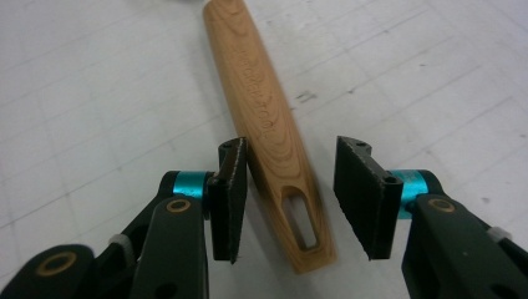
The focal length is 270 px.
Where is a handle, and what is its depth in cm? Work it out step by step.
Pixel: (278, 160)
Endpoints: (248, 140), (295, 123)
Apparent size = sqrt((295 - 248)^2 + (140 - 123)^2) = 50 px
Actual size ≈ 1.8 cm
Depth = focal length * actual size / apparent size = 270 * 1.8 / 50 = 9.7 cm
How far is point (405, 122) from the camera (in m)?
0.12
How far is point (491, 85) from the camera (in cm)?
12.3
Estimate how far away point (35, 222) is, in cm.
11.3
